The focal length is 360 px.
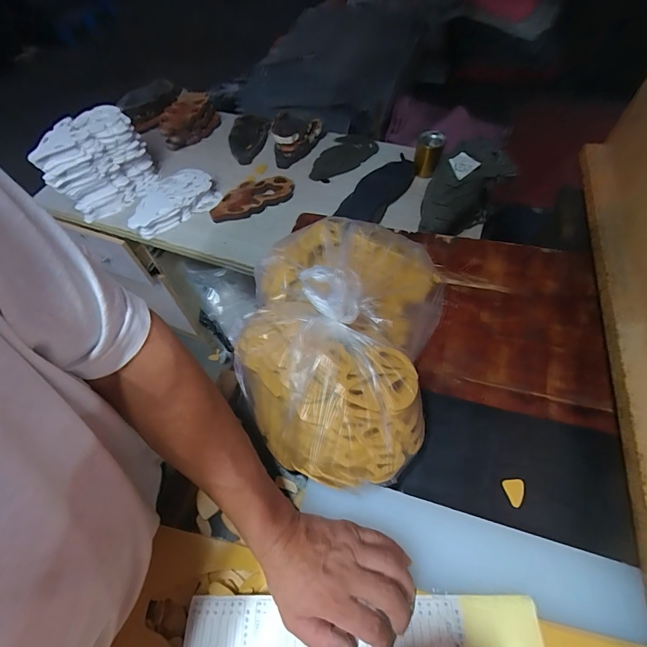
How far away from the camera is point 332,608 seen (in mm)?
323

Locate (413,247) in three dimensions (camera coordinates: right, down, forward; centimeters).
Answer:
(14.0, -11.9, 55.8)

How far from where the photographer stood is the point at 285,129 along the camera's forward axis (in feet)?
3.366

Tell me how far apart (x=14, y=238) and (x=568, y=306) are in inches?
26.43

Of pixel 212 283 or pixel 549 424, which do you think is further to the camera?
pixel 212 283

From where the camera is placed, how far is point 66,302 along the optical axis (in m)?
0.246

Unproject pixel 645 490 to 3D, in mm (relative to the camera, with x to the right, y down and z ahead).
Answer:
(326, 168, 361)

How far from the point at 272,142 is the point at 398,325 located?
2.572 feet

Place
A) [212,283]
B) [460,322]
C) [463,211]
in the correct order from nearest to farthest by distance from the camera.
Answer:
[460,322]
[463,211]
[212,283]

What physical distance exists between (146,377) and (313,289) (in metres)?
0.216

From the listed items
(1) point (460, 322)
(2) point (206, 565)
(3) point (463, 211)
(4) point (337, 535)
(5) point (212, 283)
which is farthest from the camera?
(5) point (212, 283)

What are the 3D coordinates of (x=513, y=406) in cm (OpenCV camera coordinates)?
(25.9, 11.3, 48.9)

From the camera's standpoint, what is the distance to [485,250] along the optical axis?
63.2 centimetres

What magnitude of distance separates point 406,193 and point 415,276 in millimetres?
500

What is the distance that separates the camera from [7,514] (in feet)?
0.679

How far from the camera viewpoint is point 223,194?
98.6 cm

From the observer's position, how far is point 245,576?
0.404 m

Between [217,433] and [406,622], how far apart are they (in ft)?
0.843

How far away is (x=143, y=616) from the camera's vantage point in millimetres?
382

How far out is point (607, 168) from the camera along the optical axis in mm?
585

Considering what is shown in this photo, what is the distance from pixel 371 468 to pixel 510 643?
197mm

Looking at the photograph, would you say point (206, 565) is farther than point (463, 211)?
No

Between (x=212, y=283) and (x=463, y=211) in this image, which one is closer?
(x=463, y=211)
